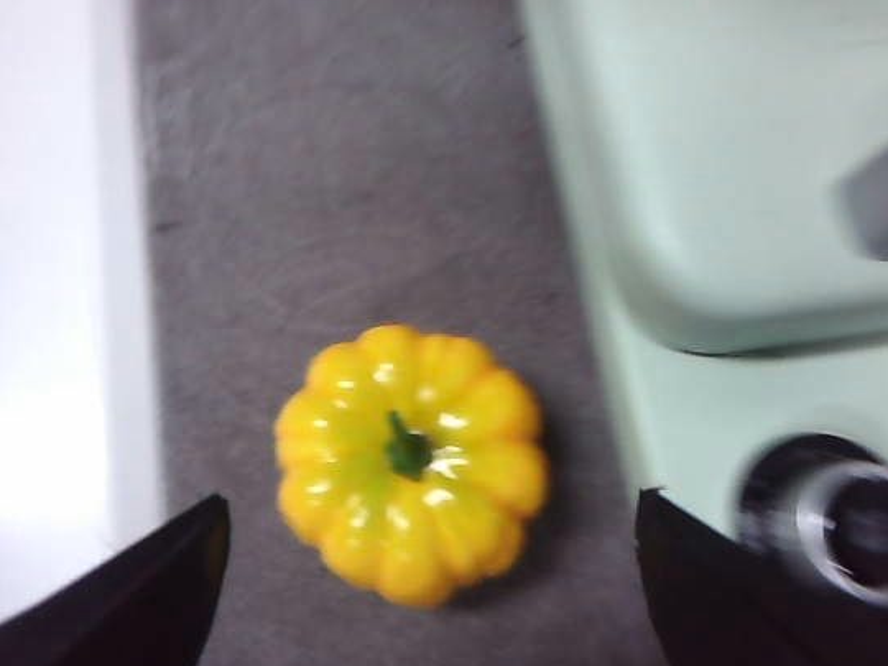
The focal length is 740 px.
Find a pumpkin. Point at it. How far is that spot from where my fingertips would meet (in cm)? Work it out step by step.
Where the fingertips would meet: pixel (438, 517), depth ≈ 12.3 cm
Pumpkin: pixel (411, 462), depth ≈ 20.0 cm
Ahead = object depth - fingertip depth = 20.0 - 12.3 = 7.7 cm
Right of the fingertips ≈ -0.7 cm
Down from the fingertips ≈ 0.4 cm
Distance = √(ahead² + right² + down²) = √(7.7² + (-0.7)² + 0.4²) = 7.7 cm
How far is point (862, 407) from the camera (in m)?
0.206
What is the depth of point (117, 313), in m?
0.265
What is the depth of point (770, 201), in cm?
18.6
